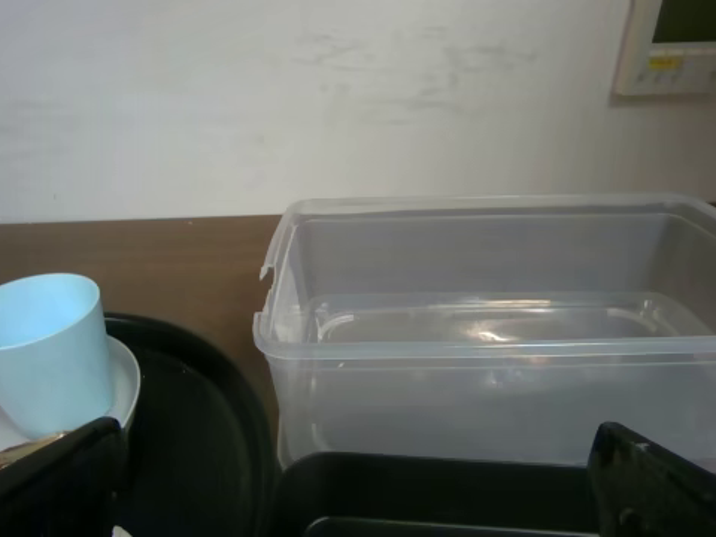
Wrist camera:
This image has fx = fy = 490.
Operator: The spot at pixel (x=145, y=161) — depth? Reply in plain English.
Robot: Maybe 58.0 cm.
Operator: The spot at pixel (x=379, y=467) — depth? Reply in plain English.
Robot: Maybe 25.8 cm.
Operator: The spot at pixel (x=151, y=485) — depth? Reply in plain English.
Robot: Maybe 28.2 cm.
